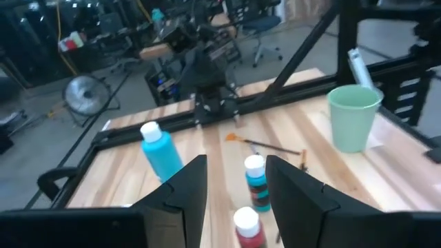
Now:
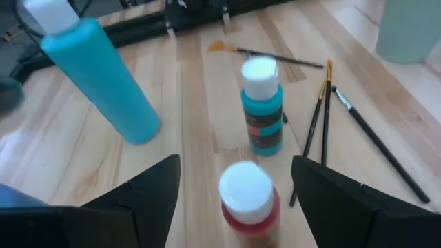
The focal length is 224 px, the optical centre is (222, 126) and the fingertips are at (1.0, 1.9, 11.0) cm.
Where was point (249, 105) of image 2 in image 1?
[250, 180]
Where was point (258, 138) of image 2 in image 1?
[256, 199]
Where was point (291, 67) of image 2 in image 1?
[279, 153]
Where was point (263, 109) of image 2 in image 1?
[257, 182]
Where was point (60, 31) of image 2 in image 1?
[153, 141]
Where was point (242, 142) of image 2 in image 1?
[247, 203]
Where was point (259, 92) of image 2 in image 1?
[255, 174]
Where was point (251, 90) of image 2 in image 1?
[250, 172]
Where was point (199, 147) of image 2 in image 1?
[220, 206]
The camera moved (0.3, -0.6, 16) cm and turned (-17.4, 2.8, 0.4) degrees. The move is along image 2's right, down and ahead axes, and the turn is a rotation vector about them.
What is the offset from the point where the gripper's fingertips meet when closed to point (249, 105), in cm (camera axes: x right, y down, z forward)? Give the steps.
Same point in image 1: (250, 180)
Lens distortion: small
Corrected for the turn = (250, 180) rotated by (17.4, -2.8, -0.4) degrees = (238, 111)
Shift in x = 238 - 249 = -11 px
Pixels from centre = 238 - 222 = 16 px
Depth = (focal length · move right - pixels from centre · move ahead) / shift = (224 · 0.3 - 16 · 16) / (-11) = (67.2 - 256) / (-11) = -188.8 / (-11) = 17.2 cm
Right of the camera = (x - centre x) · depth / focal length = (249 - 222) · 17.2 / 224 = 2.1 cm
Down from the camera = (y - centre y) · depth / focal length = (105 - 126) · 17.2 / 224 = -1.6 cm
Offset = (right, down, depth) - fingertips = (2.1, -1.6, 17.2) - (1.0, 1.9, 11.0) = (1.1, -3.5, 6.2) cm
Between the fingers? no
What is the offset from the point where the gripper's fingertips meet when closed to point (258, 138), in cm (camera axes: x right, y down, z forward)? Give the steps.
Same point in image 1: (256, 199)
Lens distortion: small
Corrected for the turn = (256, 199) rotated by (17.4, -2.8, -0.4) degrees = (244, 128)
Shift in x = 244 - 258 = -14 px
Pixels from centre = 244 - 222 = 22 px
Depth = (focal length · move right - pixels from centre · move ahead) / shift = (224 · 0.3 - 22 · 16) / (-14) = (67.2 - 352) / (-14) = -284.8 / (-14) = 20.3 cm
Right of the camera = (x - centre x) · depth / focal length = (258 - 222) · 20.3 / 224 = 3.3 cm
Down from the camera = (y - centre y) · depth / focal length = (138 - 126) · 20.3 / 224 = 1.1 cm
Offset = (right, down, depth) - fingertips = (3.3, 1.1, 20.3) - (1.0, 1.9, 11.0) = (2.3, -0.8, 9.3) cm
Between the fingers? no
